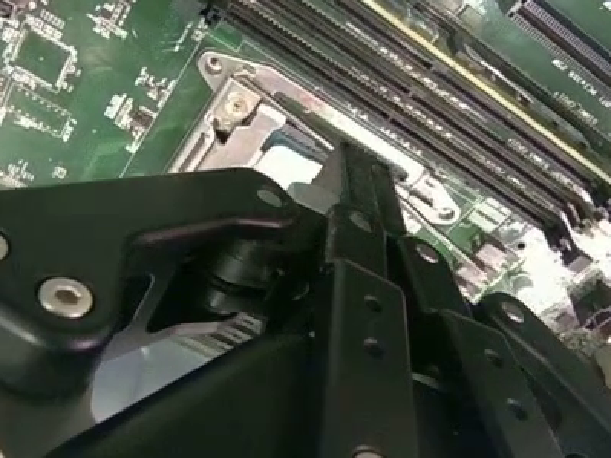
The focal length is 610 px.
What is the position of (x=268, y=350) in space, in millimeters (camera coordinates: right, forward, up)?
(-5, 84, -17)

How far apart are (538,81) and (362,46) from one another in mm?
56

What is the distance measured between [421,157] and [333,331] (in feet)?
0.431

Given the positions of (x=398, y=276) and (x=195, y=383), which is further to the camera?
(x=398, y=276)

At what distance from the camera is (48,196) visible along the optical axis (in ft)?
0.279

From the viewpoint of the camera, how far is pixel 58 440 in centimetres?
6.7

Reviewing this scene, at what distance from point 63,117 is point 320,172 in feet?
0.323

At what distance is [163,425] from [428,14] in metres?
0.143

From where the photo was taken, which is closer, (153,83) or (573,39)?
(573,39)

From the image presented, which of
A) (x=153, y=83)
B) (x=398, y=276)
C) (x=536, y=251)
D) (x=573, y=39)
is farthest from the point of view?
(x=536, y=251)

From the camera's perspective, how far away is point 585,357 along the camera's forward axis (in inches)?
10.01

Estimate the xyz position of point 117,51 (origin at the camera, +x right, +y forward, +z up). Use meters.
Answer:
(-0.059, 0.188, 0.055)

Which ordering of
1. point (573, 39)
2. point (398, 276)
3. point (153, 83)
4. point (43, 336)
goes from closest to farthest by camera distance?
1. point (43, 336)
2. point (398, 276)
3. point (573, 39)
4. point (153, 83)

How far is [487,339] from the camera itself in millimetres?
97

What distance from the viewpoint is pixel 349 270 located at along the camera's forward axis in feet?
0.321

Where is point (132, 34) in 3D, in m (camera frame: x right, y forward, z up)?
(-0.053, 0.184, 0.060)

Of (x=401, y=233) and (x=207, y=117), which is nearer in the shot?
(x=401, y=233)

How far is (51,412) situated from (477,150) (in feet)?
0.532

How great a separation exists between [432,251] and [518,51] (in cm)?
8.6

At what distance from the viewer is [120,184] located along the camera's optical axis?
0.312ft

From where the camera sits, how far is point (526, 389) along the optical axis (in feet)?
0.291

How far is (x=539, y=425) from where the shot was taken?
0.083 meters

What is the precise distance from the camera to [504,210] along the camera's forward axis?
215mm
